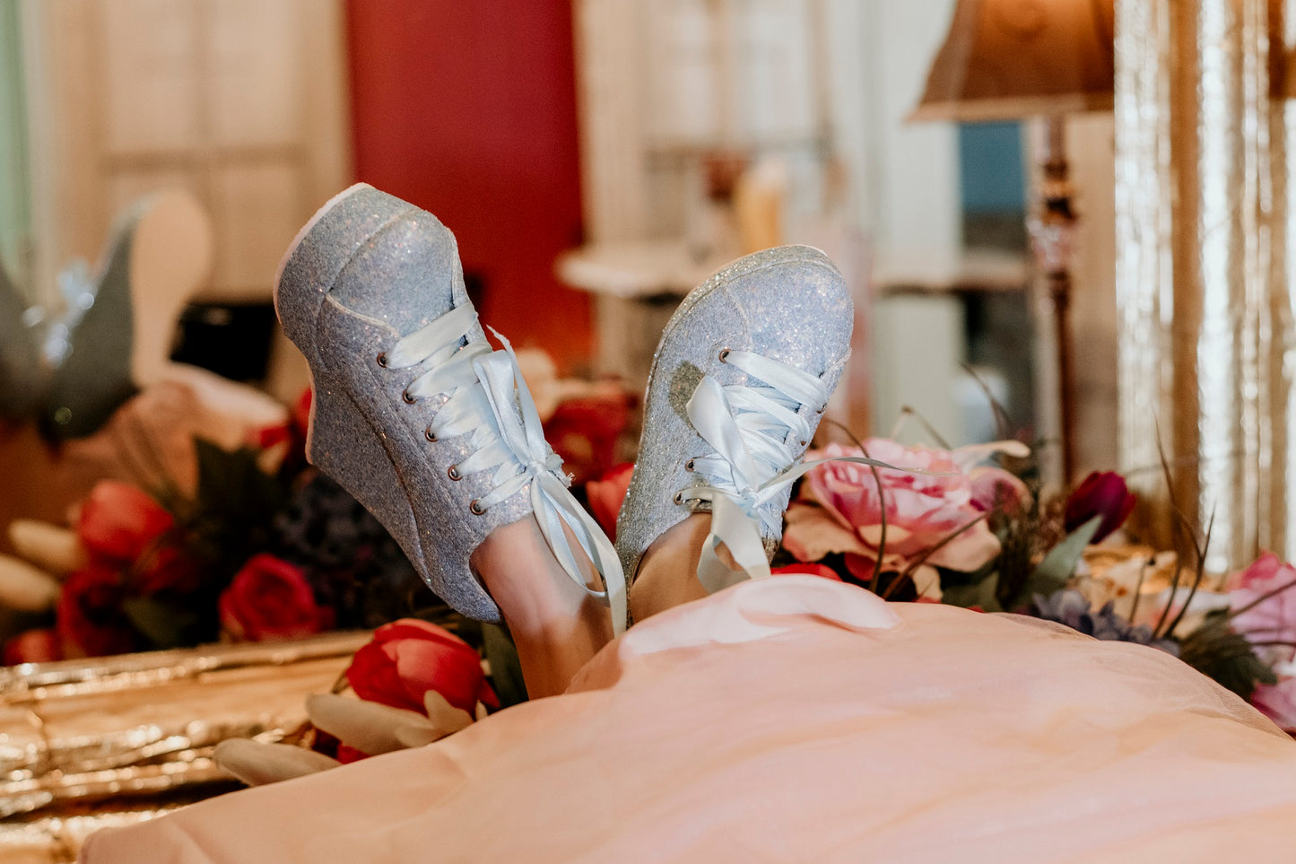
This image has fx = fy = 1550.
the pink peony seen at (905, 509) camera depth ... 77.9 cm
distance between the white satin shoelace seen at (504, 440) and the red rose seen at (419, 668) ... 14.3 cm
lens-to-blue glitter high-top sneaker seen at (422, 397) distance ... 82.7 cm
